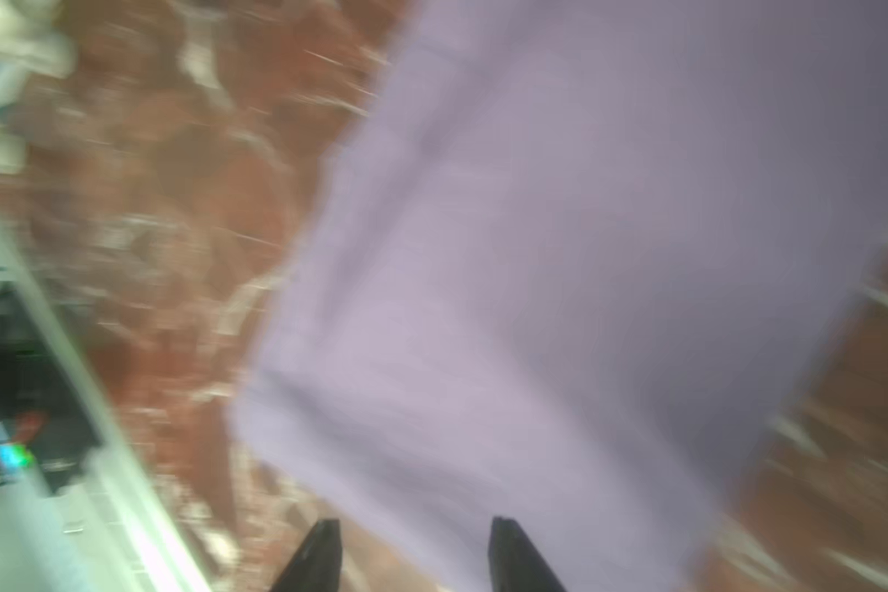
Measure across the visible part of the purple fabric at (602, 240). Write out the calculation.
Actual size ≈ 25.6 cm
Opposite edges: (375, 107), (807, 361)
Apparent size = sqrt((807 - 375)^2 + (361 - 107)^2) = 501 px
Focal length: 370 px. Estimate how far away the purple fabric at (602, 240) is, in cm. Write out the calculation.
Distance = focal length * actual size / apparent size = 370 * 25.6 / 501 = 18.9 cm
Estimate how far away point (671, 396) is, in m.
0.173
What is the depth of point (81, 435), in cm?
31.1
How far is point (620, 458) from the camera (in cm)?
18.0
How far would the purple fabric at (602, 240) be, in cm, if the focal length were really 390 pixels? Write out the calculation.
Distance = focal length * actual size / apparent size = 390 * 25.6 / 501 = 19.9 cm
